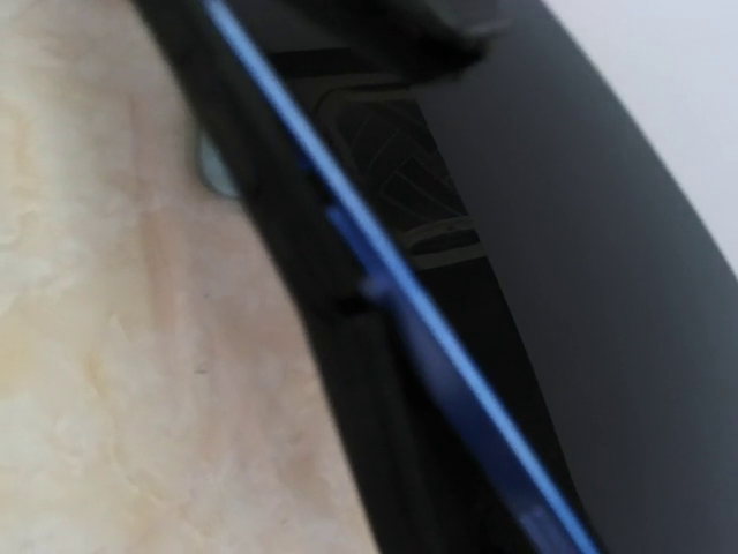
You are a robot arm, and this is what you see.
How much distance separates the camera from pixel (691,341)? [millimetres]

Approximately 81 millimetres.

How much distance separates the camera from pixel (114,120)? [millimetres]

Approximately 266 millimetres.

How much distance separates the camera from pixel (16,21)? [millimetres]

Approximately 246 millimetres.

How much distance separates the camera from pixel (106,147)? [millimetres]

Approximately 257 millimetres.

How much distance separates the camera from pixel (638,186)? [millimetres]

Approximately 88 millimetres.

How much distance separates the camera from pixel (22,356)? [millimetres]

Approximately 194 millimetres.

